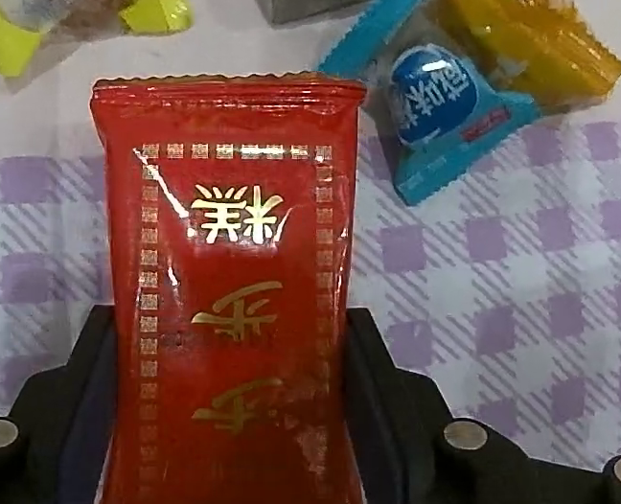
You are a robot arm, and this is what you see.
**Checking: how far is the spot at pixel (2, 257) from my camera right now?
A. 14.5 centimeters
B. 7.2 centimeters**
A

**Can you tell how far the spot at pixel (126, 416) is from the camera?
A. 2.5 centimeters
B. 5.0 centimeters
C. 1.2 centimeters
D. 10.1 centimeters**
D

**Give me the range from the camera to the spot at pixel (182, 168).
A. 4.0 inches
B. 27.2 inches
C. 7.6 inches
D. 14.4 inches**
A

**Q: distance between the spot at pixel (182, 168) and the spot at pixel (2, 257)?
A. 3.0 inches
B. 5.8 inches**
A

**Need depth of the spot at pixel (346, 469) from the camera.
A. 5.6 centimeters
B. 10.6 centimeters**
B

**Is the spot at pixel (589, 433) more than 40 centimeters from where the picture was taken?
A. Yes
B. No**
B

